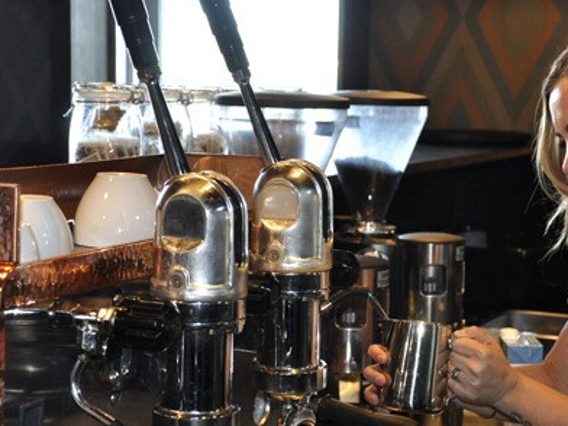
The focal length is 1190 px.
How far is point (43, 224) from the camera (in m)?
1.001
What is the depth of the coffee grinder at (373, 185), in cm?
204.5
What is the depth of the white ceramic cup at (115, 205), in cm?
113.2
